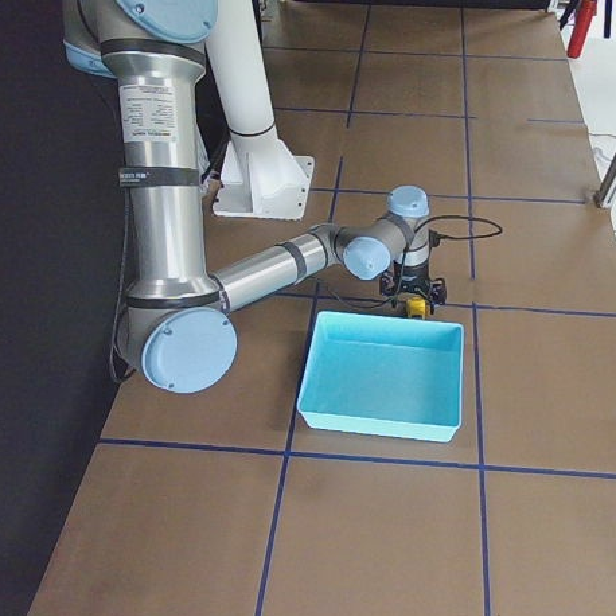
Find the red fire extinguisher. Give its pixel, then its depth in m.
(584, 19), 2.004 m
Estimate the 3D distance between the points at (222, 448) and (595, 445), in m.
0.774
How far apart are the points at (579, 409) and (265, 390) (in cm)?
69.0
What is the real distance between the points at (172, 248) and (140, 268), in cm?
4.7
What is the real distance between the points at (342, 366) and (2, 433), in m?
0.646
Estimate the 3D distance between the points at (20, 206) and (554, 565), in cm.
115.1
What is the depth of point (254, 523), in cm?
94.6
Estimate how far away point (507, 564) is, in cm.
90.7
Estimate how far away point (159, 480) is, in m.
0.989
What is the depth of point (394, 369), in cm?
112.7
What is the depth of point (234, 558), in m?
0.911
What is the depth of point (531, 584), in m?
0.888
